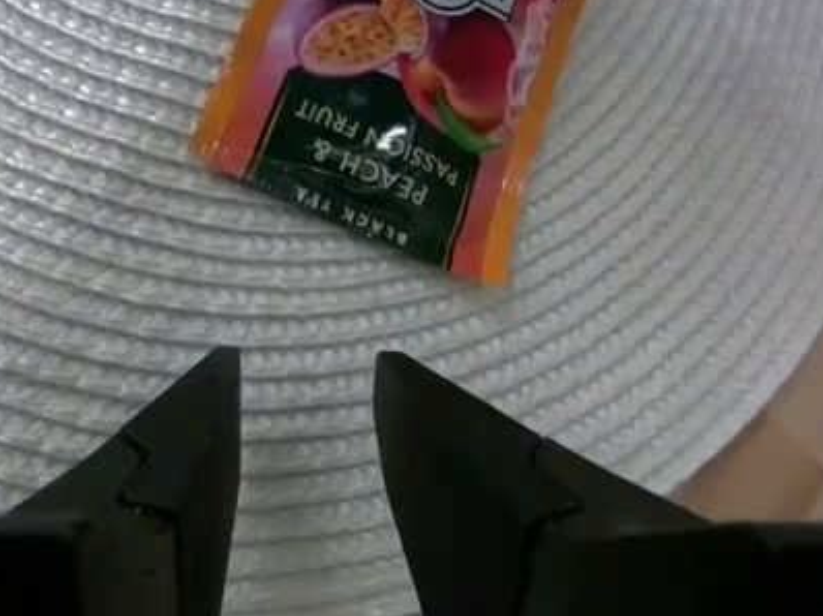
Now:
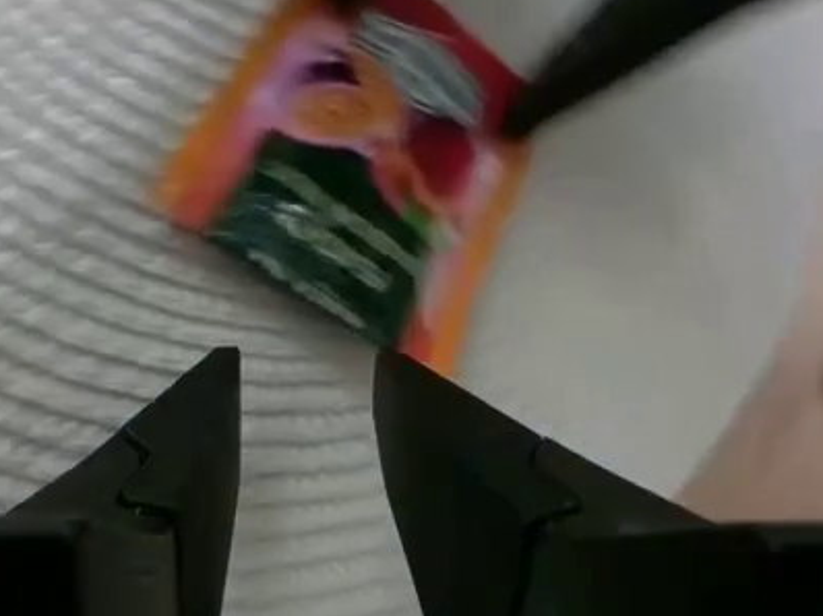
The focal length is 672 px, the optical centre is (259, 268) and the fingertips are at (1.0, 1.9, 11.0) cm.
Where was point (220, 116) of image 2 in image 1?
[244, 66]
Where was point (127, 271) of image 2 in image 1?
[181, 227]
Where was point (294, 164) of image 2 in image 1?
[321, 101]
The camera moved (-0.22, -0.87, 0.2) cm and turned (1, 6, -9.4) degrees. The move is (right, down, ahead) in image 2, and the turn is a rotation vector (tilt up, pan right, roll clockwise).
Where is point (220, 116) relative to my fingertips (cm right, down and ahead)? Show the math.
Same point in image 1: (244, 66)
Lens distortion: small
Without the rotation = (244, 66) rotated by (-1, -6, 9.4) degrees = (206, 72)
Parallax in y = 72 - 116 = -44 px
Pixels from centre = 72 - 268 = -196 px
Depth = (focal length · move down - pixels from centre · move ahead) / parallax = (672 · (-0.87) - (-196) · 0.2) / (-44) = (-584.64 - (-39.2)) / (-44) = -545.44 / (-44) = 12.4 cm
Right of the camera = (x - centre x) · depth / focal length = (220 - 259) · 12.4 / 672 = -0.7 cm
Down from the camera = (y - centre y) · depth / focal length = (116 - 268) · 12.4 / 672 = -2.8 cm
From the fingertips = (right, down, depth) - fingertips = (-0.7, -2.8, 12.4) - (1.0, 1.9, 11.0) = (-1.7, -4.7, 1.4) cm
Between the fingers? no
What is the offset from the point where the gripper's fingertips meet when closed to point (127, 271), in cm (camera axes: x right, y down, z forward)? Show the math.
Same point in image 1: (181, 227)
Lens distortion: small
Without the rotation = (181, 227) rotated by (-1, -6, 9.4) degrees = (116, 220)
Parallax in y = 220 - 271 = -51 px
Pixels from centre = 220 - 268 = -48 px
Depth = (focal length · move down - pixels from centre · move ahead) / parallax = (672 · (-0.87) - (-48) · 0.2) / (-51) = (-584.64 - (-9.6)) / (-51) = -575.04 / (-51) = 11.3 cm
Right of the camera = (x - centre x) · depth / focal length = (127 - 259) · 11.3 / 672 = -2.2 cm
Down from the camera = (y - centre y) · depth / focal length = (271 - 268) · 11.3 / 672 = 0.1 cm
From the fingertips = (right, down, depth) - fingertips = (-2.2, 0.1, 11.3) - (1.0, 1.9, 11.0) = (-3.2, -1.8, 0.3) cm
Between the fingers? maybe
